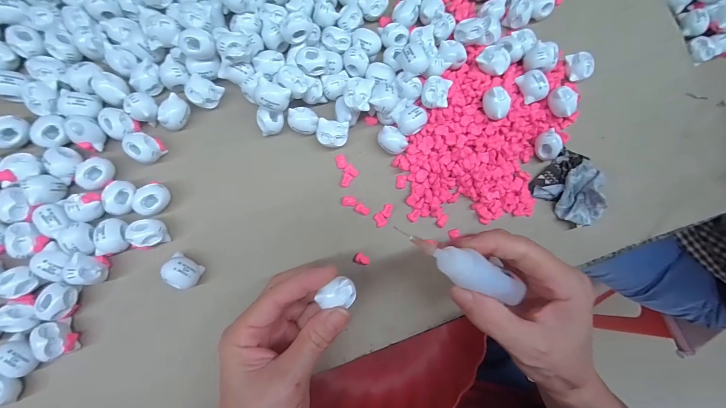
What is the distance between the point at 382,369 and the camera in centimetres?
36.5

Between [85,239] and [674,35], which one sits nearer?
[85,239]

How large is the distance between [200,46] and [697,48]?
459 millimetres

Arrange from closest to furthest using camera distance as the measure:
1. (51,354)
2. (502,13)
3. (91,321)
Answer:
(51,354), (91,321), (502,13)

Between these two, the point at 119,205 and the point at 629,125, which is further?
the point at 629,125

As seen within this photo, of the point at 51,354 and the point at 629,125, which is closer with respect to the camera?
the point at 51,354

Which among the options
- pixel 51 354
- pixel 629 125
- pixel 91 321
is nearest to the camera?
pixel 51 354

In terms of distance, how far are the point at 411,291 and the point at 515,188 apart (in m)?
0.129

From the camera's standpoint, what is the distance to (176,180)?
25.6cm

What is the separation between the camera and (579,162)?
27.3 cm

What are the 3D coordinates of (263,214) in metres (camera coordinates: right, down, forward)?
(-0.084, 0.009, 0.263)

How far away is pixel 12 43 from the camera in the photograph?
0.234 meters

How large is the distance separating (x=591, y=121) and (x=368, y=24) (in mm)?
296

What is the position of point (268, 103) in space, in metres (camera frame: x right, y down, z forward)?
(-0.071, -0.076, 0.235)

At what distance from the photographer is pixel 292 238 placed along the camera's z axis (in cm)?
25.8

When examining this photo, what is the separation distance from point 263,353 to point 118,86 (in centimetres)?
22.8

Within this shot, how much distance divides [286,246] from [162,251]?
9.5 centimetres

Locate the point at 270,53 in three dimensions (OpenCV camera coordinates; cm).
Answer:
(-7.6, -12.4, 25.6)

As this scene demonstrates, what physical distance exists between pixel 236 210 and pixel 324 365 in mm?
144

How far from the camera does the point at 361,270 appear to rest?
0.263 meters

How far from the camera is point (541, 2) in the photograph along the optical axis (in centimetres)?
29.2

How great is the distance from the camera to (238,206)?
0.862 ft

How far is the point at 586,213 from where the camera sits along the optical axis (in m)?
0.272
